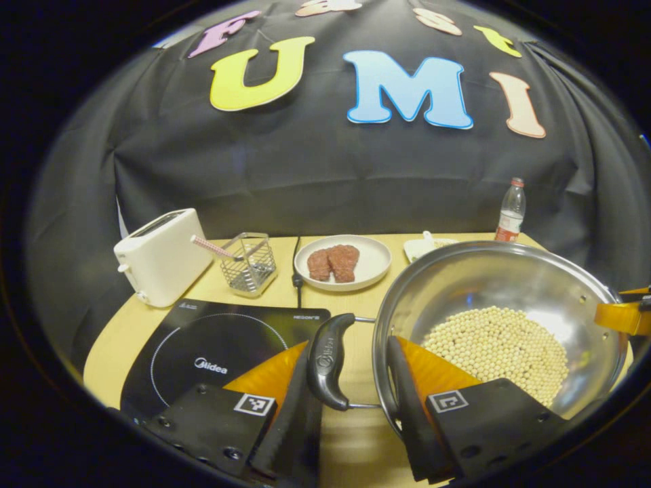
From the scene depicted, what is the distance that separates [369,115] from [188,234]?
55.9 cm

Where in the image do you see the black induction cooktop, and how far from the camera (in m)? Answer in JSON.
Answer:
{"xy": [211, 346], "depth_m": 0.230}

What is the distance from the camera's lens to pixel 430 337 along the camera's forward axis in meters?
0.178

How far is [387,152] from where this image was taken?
50.0 cm

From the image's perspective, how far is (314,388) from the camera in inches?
3.48

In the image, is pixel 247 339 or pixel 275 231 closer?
pixel 247 339

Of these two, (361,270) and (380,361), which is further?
(361,270)

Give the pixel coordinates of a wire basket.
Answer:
[247,263]

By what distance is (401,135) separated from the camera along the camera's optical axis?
47.1cm

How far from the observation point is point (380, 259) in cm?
47.1

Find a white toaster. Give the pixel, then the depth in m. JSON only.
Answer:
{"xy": [161, 254], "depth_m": 0.357}

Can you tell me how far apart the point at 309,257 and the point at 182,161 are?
0.545 m

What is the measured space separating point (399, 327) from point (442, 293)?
0.236 ft

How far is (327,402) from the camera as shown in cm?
8.0

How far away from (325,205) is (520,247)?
0.488 meters

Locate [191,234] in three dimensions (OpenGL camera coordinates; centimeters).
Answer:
(-33.2, 2.9, -46.3)

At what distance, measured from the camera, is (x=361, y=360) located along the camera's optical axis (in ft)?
0.797

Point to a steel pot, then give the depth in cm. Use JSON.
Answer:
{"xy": [489, 278], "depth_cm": 19.2}

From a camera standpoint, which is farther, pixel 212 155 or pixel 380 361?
pixel 212 155

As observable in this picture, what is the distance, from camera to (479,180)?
1.592ft

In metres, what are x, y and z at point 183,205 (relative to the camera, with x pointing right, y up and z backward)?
(-0.487, 0.150, -0.614)
